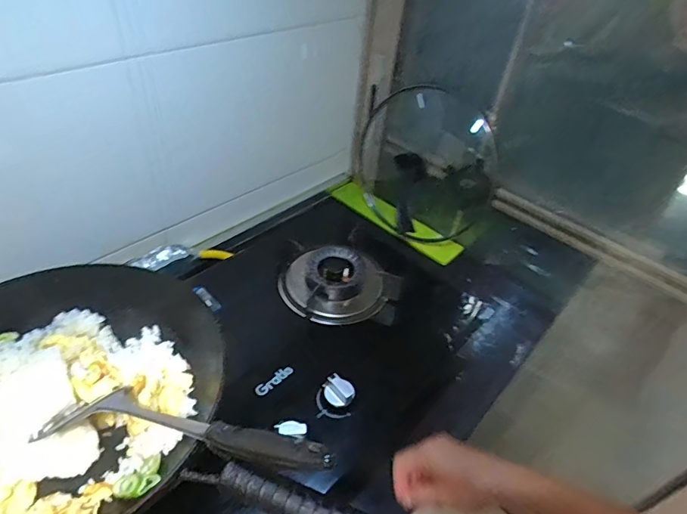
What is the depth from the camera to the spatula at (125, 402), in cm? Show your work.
Edge pixels: (45, 423), (332, 455)
Real size across the line of sight ≈ 26.4 cm
Size in pixels = √((332 - 45)² + (455 - 423)²) = 289 px
Focal length ≈ 440 px
Distance = focal length · real size / size in pixels = 440 · 26.4 / 289 = 40.2 cm
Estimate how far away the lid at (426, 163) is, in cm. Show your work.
Edge pixels: (424, 83), (424, 243)
Real size across the line of sight ≈ 35.5 cm
Size in pixels = 243 - 83 = 160 px
Distance = focal length · real size / size in pixels = 440 · 35.5 / 160 = 97.6 cm
